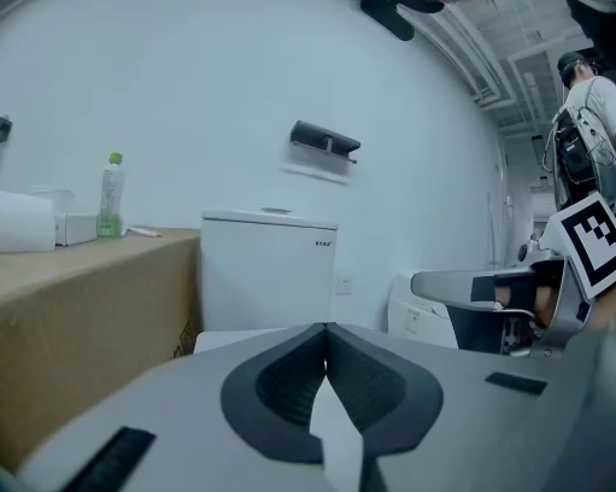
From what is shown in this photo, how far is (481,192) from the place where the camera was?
4.470 ft

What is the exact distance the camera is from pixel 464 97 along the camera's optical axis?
1.212 metres

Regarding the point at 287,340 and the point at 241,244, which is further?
the point at 241,244

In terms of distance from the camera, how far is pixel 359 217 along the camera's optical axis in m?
0.823

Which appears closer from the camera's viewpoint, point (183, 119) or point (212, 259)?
point (212, 259)

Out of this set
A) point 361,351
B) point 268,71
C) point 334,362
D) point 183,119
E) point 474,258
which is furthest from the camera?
point 474,258

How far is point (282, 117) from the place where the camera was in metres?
0.643

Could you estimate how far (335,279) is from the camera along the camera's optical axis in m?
0.807

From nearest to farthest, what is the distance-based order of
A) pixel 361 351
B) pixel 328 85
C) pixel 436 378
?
pixel 436 378
pixel 361 351
pixel 328 85

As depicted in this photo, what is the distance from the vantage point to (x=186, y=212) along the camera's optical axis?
571 mm

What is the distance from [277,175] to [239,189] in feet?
0.512

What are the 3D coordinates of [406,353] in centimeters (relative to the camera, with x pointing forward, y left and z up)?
(6.5, -4.1, -4.7)

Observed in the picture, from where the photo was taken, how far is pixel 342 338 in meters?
0.093

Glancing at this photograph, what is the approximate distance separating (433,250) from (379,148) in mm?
761

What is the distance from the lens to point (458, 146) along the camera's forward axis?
1142 millimetres

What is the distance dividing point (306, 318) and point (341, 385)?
0.430 meters

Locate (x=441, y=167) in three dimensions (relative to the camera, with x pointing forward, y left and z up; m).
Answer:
(1.048, -0.964, 0.567)

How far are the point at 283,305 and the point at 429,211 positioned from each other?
108.3cm

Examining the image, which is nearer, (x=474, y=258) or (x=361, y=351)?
(x=361, y=351)

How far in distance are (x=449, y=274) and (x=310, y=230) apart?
366mm

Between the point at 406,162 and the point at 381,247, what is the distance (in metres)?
0.538

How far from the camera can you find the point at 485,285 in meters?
0.104

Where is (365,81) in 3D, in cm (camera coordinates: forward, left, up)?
(75.9, -30.9, 91.8)
